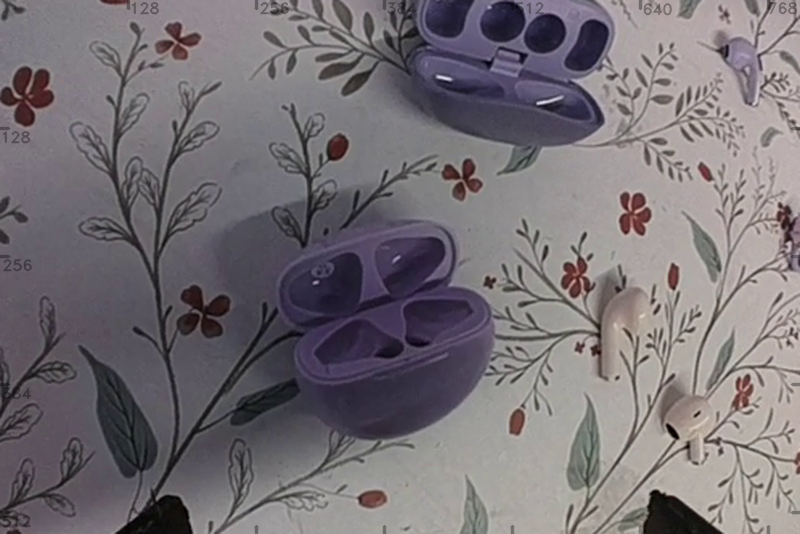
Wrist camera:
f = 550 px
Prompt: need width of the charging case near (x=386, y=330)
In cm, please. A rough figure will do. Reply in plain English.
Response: A gripper closing on the charging case near (x=386, y=330) needs an opening of about 5 cm.

